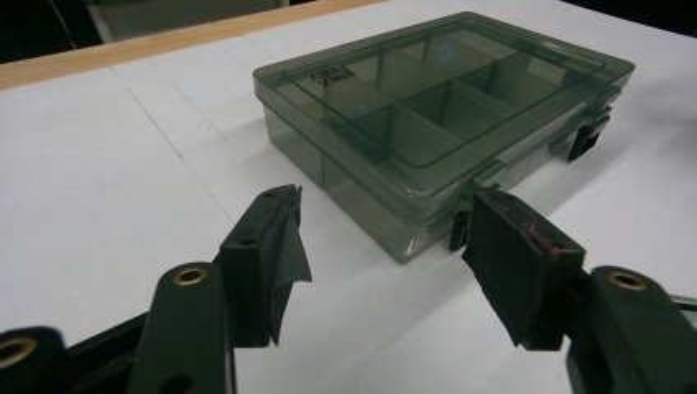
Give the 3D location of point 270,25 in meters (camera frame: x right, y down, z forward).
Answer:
(-0.094, -0.205, 0.423)

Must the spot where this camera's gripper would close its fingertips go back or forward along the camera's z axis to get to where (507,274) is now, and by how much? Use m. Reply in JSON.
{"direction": "back", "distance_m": 0.032}

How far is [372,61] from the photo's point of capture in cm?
25.0

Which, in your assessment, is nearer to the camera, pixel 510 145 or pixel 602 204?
pixel 510 145

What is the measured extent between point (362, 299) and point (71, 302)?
0.123 meters

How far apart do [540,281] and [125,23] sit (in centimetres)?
163.0

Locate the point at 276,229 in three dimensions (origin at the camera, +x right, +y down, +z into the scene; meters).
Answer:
(-0.017, 0.007, 0.082)

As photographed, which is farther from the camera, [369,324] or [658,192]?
[658,192]

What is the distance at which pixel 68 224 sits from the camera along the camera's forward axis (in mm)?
178

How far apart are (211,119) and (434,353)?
20.6 centimetres

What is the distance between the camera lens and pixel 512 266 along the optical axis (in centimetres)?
8.0

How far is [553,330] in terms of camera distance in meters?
0.074

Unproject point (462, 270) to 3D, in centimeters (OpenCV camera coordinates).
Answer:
(5.4, 3.5, 16.9)

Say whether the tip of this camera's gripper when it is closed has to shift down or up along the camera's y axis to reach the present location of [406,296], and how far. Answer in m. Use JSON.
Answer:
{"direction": "down", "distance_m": 0.036}

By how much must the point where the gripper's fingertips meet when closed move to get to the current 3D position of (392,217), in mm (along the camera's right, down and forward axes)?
(9, 1, 44)

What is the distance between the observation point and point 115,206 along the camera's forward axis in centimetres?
18.8

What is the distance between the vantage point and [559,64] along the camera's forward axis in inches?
9.35

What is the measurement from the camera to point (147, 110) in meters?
0.253

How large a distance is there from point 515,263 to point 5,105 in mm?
337

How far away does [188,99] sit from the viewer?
0.267 m

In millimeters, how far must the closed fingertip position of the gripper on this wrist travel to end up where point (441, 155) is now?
56

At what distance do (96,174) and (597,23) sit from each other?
0.547 meters

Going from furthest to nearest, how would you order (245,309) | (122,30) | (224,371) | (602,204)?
(122,30), (602,204), (245,309), (224,371)

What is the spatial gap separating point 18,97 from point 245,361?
27.3 centimetres

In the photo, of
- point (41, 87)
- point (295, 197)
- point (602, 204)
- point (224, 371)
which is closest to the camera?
point (224, 371)

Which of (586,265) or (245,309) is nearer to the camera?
(245,309)

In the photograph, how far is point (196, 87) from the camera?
280mm
